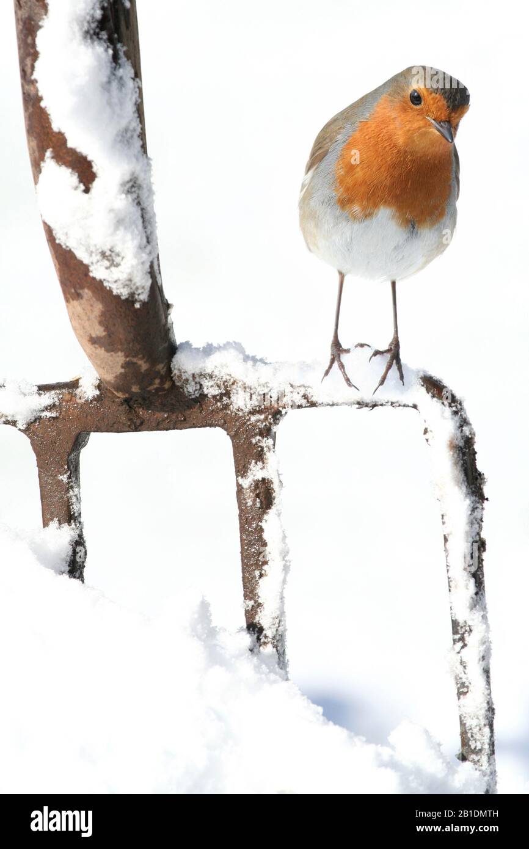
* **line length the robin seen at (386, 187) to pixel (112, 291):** 0.101 m
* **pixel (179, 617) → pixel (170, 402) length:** 0.077 m
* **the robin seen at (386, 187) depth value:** 0.367 m
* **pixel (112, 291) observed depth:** 0.347 m
